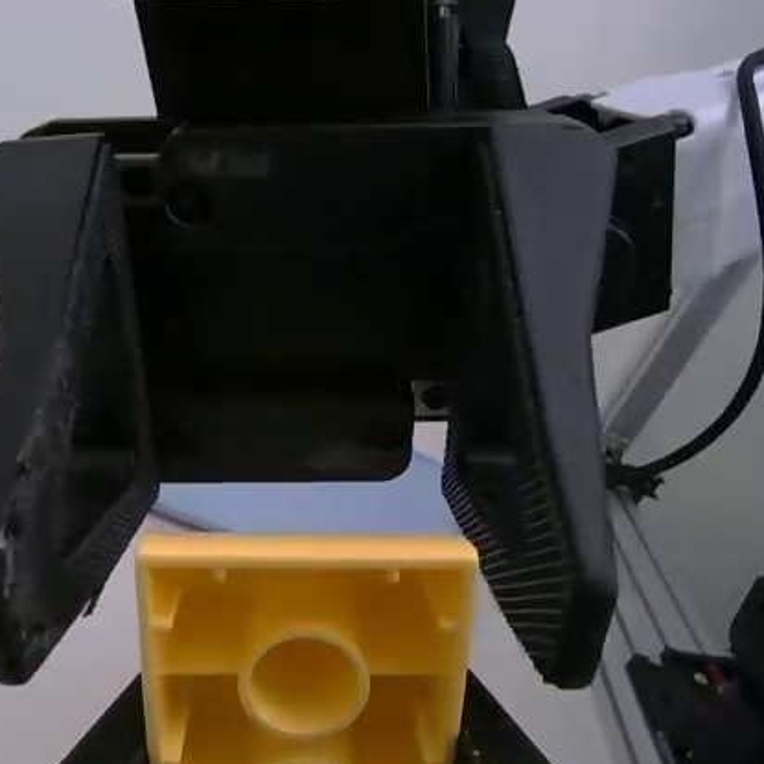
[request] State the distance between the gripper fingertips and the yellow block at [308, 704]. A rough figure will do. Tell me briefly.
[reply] The yellow block at [308, 704] is located 2 cm from the end effector's fingertips.
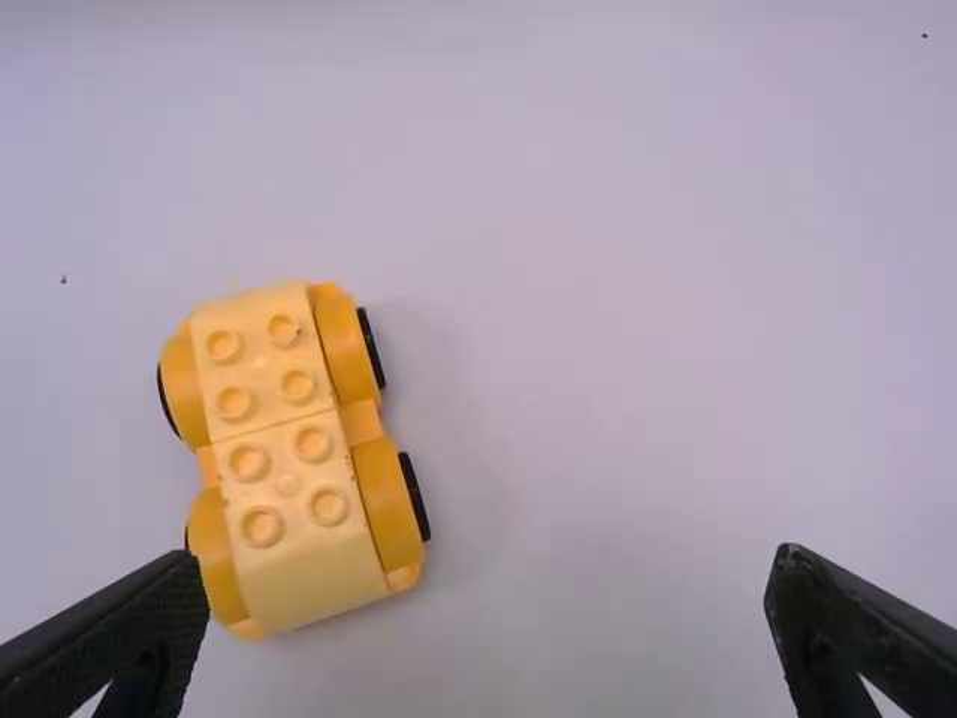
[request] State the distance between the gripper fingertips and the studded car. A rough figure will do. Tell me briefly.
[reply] The studded car is located 7 cm from the end effector's fingertips.
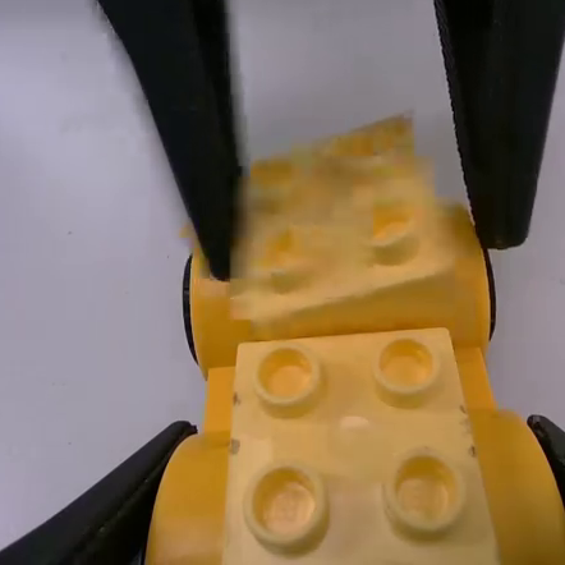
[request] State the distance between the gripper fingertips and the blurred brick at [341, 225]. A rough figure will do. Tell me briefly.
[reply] The blurred brick at [341, 225] is located 4 cm from the end effector's fingertips.
